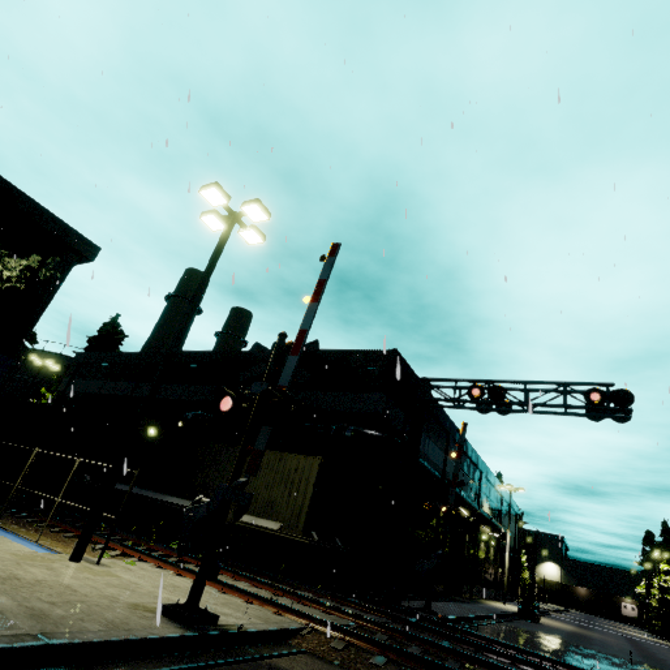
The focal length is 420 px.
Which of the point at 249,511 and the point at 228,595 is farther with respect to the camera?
the point at 249,511

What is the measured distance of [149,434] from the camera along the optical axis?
20.4 m

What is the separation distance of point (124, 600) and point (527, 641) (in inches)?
679

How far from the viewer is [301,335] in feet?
28.4

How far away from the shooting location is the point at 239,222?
13368 mm

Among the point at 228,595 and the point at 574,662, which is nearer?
the point at 228,595

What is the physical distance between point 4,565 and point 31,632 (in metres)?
3.58

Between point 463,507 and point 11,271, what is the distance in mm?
27905

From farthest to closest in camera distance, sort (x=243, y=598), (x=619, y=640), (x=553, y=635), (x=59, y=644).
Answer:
(x=619, y=640)
(x=553, y=635)
(x=243, y=598)
(x=59, y=644)

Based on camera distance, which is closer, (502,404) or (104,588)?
(104,588)

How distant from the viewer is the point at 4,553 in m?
8.24

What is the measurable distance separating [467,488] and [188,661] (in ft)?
106

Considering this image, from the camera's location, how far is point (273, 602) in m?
9.03

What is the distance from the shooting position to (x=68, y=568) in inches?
324

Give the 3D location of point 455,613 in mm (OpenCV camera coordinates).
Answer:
(5391, 12339, 18230)

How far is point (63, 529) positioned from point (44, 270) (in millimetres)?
10308

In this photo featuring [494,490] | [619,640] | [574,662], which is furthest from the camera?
[494,490]

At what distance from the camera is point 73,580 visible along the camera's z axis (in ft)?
24.4

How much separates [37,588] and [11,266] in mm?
14988

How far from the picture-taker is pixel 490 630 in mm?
17762

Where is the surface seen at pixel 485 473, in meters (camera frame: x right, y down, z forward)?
(14.03, 12.90, 37.96)

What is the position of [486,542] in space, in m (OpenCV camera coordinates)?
(14.51, 19.77, 38.92)

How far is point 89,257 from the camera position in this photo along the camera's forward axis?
1862 cm
